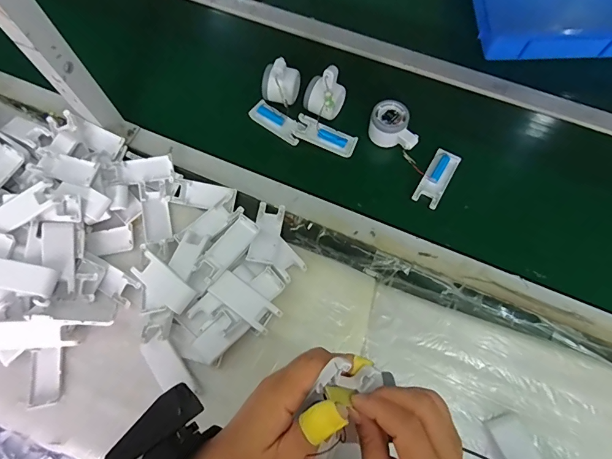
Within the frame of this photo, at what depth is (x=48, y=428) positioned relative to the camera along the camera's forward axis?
49.0cm

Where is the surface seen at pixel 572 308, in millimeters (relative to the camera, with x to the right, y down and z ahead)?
(368, 109, 537)

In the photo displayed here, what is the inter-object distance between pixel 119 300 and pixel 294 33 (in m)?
0.58

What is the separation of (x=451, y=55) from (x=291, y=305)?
0.57 meters

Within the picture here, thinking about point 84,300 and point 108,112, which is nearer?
point 84,300

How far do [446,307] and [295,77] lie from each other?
1.409ft

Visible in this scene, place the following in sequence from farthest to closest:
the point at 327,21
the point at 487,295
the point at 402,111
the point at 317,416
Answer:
the point at 327,21, the point at 402,111, the point at 487,295, the point at 317,416

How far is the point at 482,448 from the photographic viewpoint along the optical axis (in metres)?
0.48

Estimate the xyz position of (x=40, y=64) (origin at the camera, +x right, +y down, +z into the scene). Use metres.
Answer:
(-0.344, -0.214, 0.505)

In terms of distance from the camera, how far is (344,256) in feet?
1.89

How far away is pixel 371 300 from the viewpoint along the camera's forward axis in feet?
1.79

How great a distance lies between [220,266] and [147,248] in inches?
4.36

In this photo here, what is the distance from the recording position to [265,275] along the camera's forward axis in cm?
53.6

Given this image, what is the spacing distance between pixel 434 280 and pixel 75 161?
0.56 meters

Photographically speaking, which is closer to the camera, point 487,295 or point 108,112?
point 487,295

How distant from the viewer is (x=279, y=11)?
778 millimetres

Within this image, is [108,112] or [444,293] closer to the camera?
[444,293]

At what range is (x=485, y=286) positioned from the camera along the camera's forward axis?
21.75 inches

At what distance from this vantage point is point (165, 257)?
0.55 meters

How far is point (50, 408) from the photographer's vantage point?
496mm

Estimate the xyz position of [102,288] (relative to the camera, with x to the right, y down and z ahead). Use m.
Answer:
(-0.288, 0.083, 0.549)

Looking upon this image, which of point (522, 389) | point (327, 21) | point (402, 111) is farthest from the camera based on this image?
point (327, 21)

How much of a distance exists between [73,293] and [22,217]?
0.401 feet
